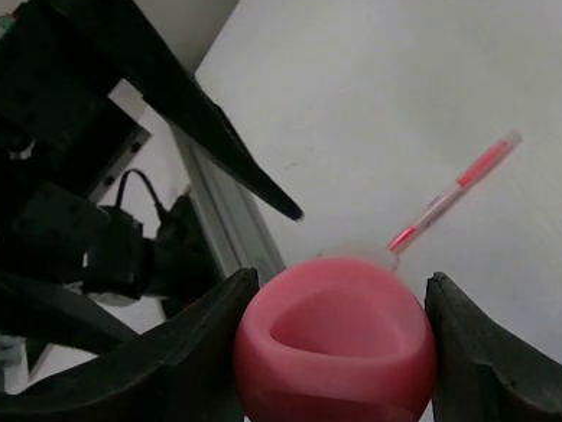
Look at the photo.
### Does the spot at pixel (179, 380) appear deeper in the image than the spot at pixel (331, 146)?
no

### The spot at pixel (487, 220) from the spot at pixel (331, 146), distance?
My estimate is 18 cm.

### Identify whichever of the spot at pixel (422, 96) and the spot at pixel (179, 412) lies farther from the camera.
The farther one is the spot at pixel (422, 96).

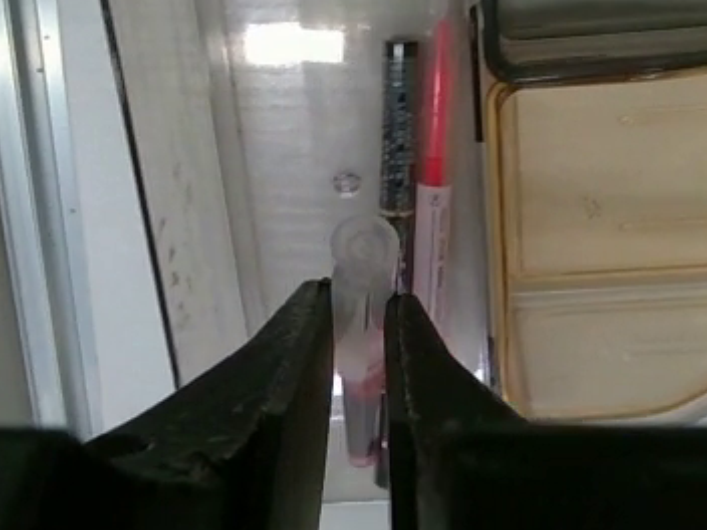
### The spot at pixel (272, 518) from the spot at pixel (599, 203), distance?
My estimate is 17 cm.

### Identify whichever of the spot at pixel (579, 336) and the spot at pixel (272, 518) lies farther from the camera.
The farther one is the spot at pixel (579, 336).

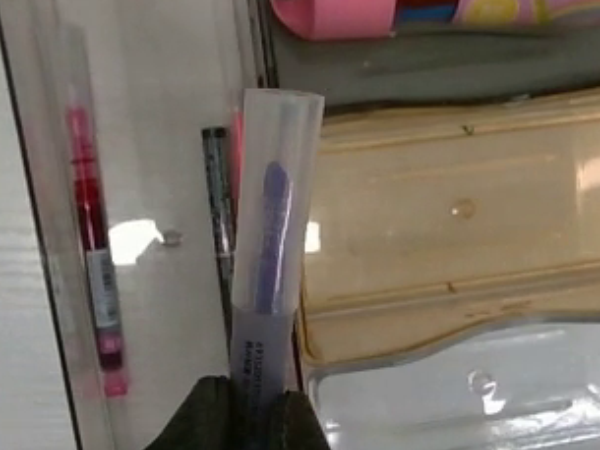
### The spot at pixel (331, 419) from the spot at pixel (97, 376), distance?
My estimate is 10 cm.

